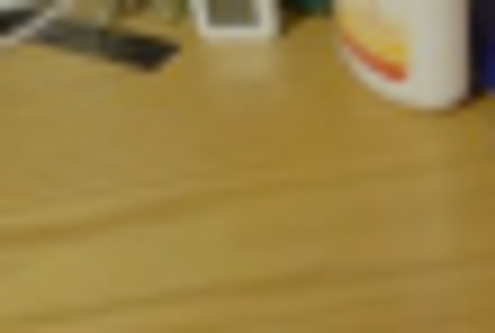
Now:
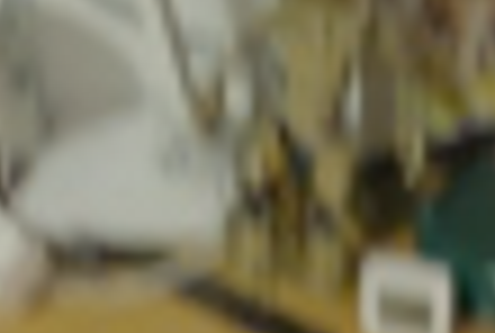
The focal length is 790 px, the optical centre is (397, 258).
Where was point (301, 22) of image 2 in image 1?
out of view
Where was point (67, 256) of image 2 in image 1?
out of view
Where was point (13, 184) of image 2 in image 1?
out of view
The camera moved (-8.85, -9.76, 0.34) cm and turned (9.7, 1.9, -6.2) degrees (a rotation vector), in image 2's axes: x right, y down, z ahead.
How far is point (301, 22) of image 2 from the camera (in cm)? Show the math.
Same point in image 1: out of view, so can't triangulate
Estimated depth ≈ 40.5 cm
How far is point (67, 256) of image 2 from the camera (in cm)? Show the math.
Same point in image 1: out of view, so can't triangulate
Estimated depth ≈ 42.6 cm
